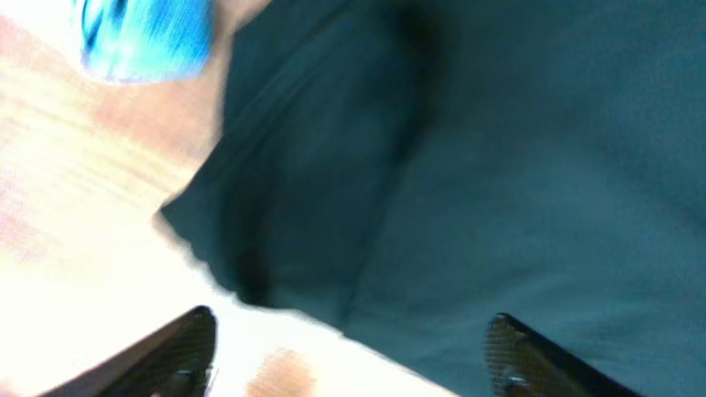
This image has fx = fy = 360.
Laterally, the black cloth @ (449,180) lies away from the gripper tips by 4.8 cm right.
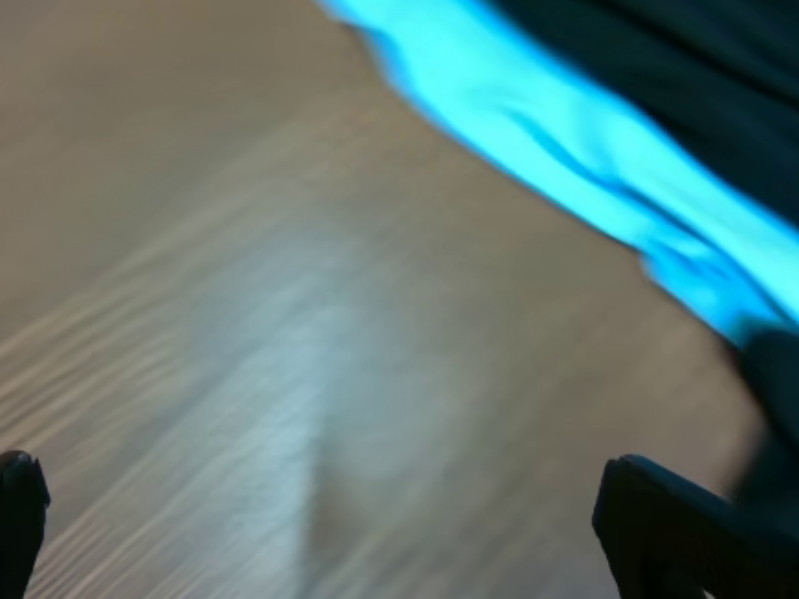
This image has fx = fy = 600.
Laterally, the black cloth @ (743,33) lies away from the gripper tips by 19.7 cm right.
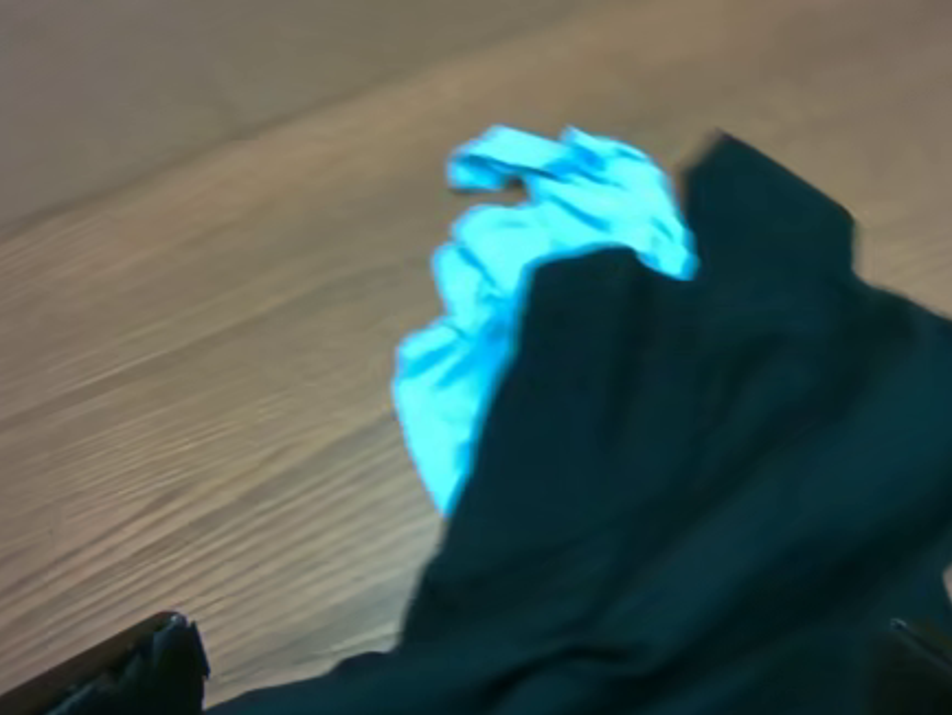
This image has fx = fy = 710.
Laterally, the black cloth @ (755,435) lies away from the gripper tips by 11.1 cm right.
